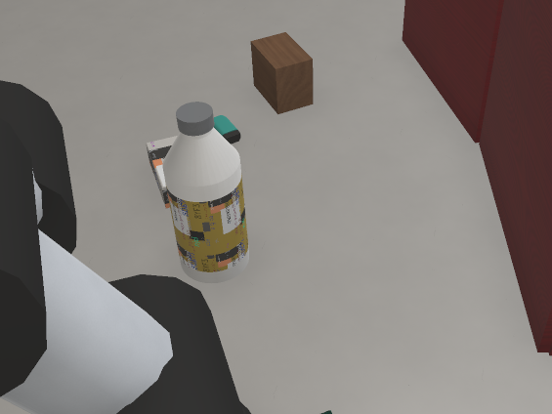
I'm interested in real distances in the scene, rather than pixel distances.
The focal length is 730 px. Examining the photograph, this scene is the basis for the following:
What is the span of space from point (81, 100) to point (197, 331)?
0.554 meters

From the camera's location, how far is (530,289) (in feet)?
2.048

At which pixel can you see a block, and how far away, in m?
(282, 72), 0.847 m

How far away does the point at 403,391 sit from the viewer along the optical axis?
1.918 feet

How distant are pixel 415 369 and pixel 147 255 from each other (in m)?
0.278

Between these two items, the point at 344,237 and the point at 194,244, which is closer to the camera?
the point at 194,244

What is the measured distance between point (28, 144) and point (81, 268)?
13.4 centimetres

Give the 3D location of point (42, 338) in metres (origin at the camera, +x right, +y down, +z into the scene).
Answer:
(-0.101, 0.057, 0.318)

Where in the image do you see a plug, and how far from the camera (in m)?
(227, 129), 0.839 m

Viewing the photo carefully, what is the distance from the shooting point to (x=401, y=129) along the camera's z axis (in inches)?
33.38

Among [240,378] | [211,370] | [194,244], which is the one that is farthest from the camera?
[194,244]

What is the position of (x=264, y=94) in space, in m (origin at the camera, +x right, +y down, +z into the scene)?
(-0.014, -0.139, 0.905)

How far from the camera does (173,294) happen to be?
466mm

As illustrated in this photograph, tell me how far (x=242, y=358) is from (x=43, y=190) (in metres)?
0.239

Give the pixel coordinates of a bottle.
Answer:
(206,198)

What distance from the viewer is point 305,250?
0.707 metres

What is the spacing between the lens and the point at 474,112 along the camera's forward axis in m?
0.805

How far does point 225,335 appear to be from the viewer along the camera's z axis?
634 mm

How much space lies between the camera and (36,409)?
0.379m
